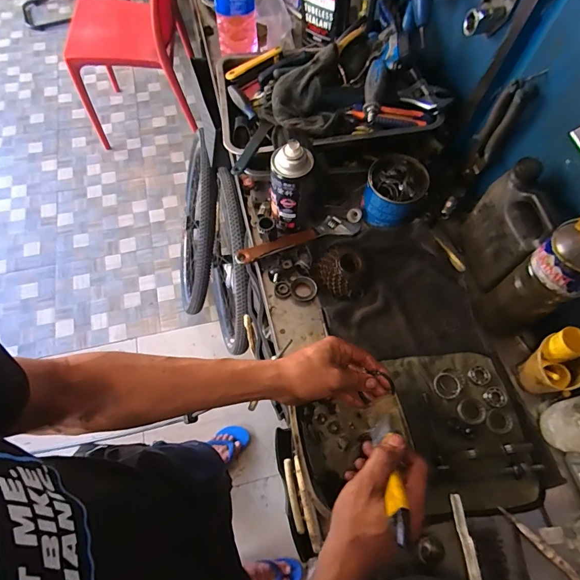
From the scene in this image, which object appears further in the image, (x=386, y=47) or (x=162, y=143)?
(x=162, y=143)

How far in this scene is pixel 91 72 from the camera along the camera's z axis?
2.082 meters

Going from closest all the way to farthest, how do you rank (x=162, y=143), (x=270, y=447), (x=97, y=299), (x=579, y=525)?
(x=579, y=525) < (x=270, y=447) < (x=97, y=299) < (x=162, y=143)

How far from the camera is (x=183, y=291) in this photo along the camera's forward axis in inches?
61.19

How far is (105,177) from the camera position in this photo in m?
1.821

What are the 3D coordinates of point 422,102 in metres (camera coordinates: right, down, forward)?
(0.233, -0.329, 0.669)

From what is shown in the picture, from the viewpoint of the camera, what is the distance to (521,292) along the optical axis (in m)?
0.517

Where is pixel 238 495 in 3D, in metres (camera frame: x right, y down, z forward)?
(-0.173, 0.691, 1.267)

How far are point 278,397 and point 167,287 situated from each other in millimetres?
1238

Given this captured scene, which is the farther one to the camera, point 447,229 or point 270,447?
point 270,447

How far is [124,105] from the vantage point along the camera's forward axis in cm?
207.1

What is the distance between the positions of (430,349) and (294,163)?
1.193ft

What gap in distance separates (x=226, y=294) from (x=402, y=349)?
954mm

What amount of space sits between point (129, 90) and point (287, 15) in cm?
159.1

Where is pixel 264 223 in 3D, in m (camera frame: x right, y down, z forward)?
(-0.043, -0.112, 0.641)

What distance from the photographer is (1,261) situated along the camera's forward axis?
5.301ft

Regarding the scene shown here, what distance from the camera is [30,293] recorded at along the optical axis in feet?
5.178

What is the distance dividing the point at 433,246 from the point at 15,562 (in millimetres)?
661

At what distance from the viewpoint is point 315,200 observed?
2.326 ft

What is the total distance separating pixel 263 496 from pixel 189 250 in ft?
3.195

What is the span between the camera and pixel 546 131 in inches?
21.16

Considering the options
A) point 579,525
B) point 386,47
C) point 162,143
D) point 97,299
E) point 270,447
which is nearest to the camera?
point 579,525

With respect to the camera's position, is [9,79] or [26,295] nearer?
[26,295]
